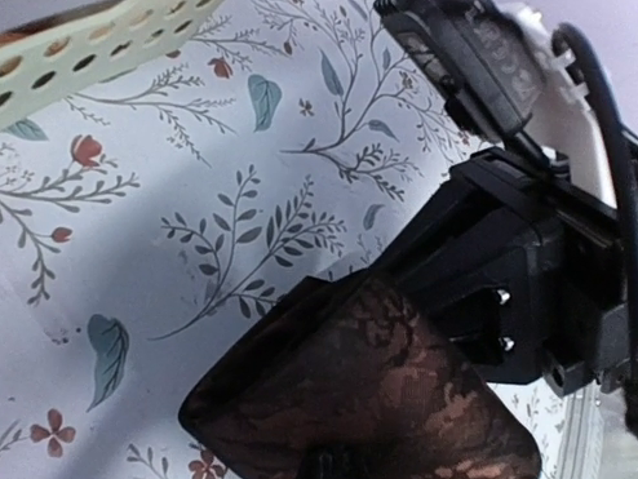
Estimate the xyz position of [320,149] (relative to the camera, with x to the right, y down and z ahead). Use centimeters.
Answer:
(0.1, -4.4, 21.2)

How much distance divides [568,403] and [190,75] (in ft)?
1.349

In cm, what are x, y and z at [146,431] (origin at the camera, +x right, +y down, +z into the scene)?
(-5.2, 5.7, 11.7)

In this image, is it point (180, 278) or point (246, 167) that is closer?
point (180, 278)

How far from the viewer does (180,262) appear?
5.63 inches

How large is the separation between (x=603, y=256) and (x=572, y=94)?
0.157 ft

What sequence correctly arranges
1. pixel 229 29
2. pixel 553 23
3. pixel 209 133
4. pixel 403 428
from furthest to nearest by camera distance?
pixel 553 23, pixel 229 29, pixel 209 133, pixel 403 428

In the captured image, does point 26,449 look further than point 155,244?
No

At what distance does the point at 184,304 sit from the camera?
139 mm

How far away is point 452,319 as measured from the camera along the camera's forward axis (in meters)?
0.159

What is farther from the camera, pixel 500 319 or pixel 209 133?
pixel 209 133

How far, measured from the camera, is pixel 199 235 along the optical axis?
0.498 feet

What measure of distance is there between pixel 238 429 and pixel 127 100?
4.72 inches

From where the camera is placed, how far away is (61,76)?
4.24 inches

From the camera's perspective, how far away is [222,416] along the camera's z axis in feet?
0.306

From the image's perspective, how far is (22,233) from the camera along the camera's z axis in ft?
0.357

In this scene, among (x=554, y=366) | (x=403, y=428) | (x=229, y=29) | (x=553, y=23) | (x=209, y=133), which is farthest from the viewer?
(x=553, y=23)

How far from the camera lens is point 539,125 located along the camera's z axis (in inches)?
5.25

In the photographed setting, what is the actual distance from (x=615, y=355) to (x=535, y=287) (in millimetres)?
36

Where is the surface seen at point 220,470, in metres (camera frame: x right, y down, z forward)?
(-0.033, 0.075, 0.128)

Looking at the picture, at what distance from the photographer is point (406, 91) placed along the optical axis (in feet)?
0.976

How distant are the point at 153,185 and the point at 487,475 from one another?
0.440 feet
